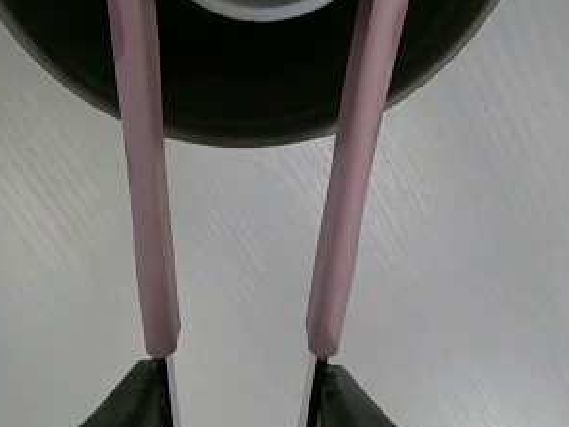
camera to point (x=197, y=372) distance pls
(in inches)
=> 13 inches.
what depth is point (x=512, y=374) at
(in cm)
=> 36 centimeters.
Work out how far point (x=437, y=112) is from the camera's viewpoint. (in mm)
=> 309 millimeters.
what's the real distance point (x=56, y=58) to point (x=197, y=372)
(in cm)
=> 22 centimeters.
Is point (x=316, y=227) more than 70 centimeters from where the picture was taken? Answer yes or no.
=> No.
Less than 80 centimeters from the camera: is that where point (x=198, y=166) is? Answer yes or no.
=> Yes.
